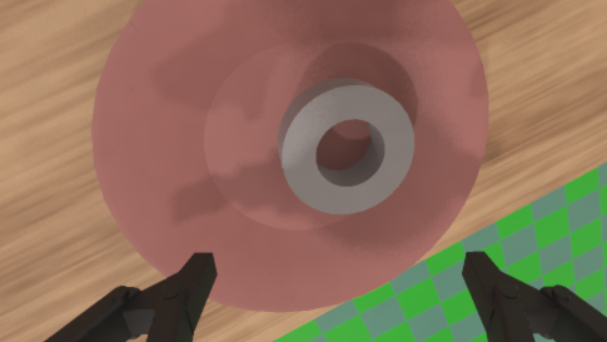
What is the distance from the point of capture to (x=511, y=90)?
179 mm

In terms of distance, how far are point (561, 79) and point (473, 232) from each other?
0.10 m

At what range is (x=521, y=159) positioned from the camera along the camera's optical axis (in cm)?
19.9

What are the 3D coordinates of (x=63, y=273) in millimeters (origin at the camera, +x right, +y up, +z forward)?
(-112, -48, 180)

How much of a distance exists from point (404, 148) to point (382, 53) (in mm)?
44

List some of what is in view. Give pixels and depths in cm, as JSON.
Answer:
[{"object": "plate", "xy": [234, 93], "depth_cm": 15.3}]

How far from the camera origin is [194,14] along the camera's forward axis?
0.417 ft

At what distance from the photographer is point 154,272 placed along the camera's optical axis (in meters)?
0.19

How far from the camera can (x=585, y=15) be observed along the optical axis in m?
0.17

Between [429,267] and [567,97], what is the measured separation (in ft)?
0.43

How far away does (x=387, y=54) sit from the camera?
0.503 ft

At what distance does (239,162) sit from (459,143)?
0.353 ft

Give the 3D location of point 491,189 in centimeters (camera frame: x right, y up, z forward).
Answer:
(11.5, -1.1, 20.4)

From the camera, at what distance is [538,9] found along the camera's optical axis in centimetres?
16.3

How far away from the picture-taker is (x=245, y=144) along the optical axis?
0.537ft
